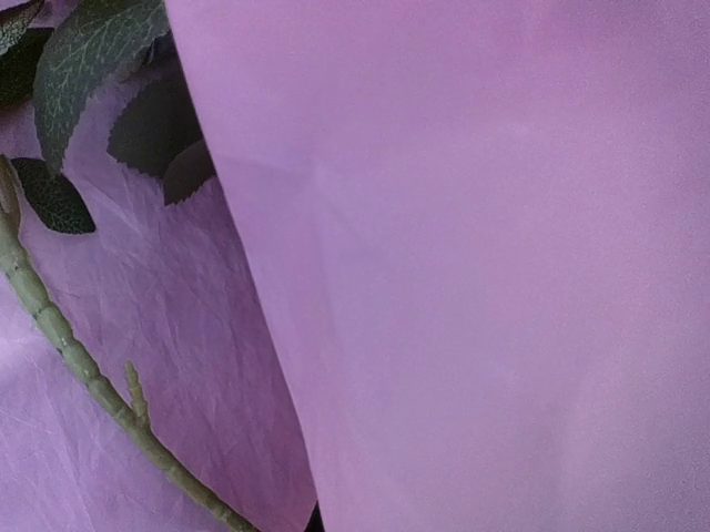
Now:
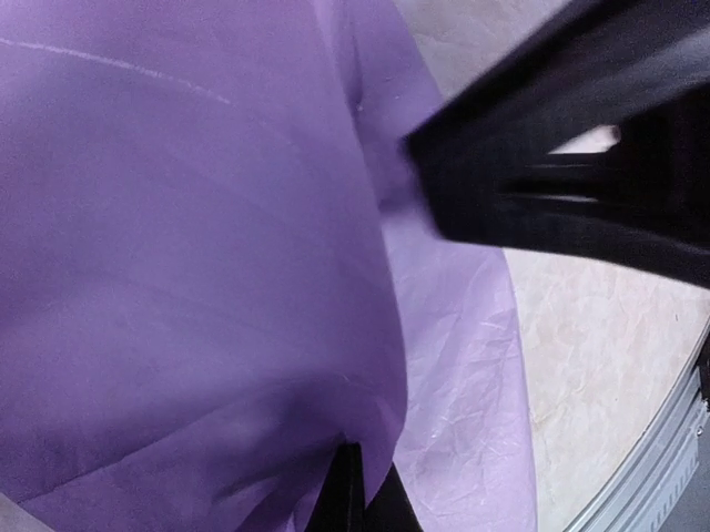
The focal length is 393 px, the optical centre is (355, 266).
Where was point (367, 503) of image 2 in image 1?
on the gripper
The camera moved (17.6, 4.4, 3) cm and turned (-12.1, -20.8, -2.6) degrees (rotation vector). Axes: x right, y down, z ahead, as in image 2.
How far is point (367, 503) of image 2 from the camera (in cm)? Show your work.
In image 1: it moves with the camera, so can't triangulate
Depth by eye ≈ 6.9 cm
